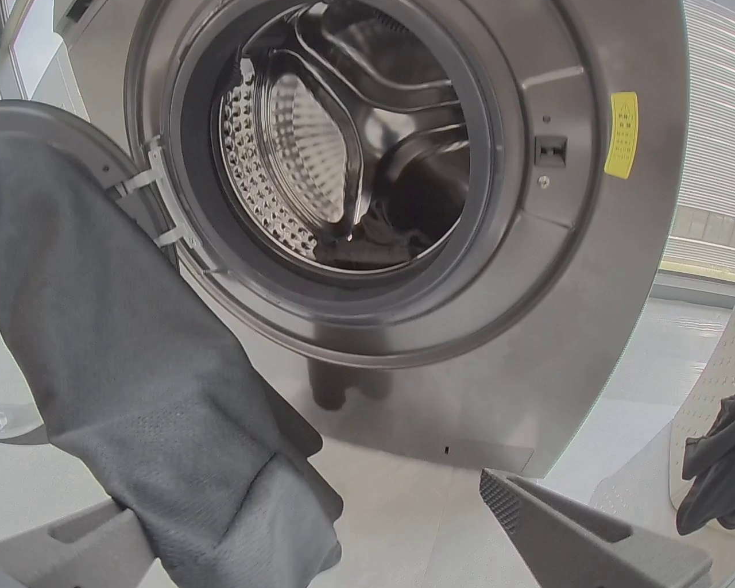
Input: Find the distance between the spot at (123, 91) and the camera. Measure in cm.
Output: 22.9 cm from the camera.
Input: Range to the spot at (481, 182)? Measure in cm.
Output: 20.4 cm, roughly.
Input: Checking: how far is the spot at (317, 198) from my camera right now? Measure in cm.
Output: Roughly 58.2 cm from the viewpoint.
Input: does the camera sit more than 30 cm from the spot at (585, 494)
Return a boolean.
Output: true
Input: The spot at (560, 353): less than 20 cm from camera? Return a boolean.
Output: false
